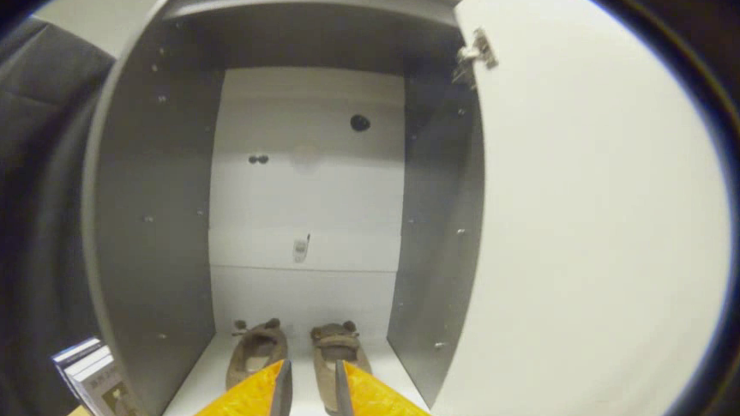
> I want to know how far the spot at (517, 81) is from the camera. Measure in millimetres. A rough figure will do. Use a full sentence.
The spot at (517, 81) appears at a camera distance of 188 mm.
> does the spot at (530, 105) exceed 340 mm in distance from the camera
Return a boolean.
False
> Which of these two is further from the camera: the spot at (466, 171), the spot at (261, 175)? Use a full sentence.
Of the spot at (466, 171) and the spot at (261, 175), the more distant from the viewpoint is the spot at (261, 175).
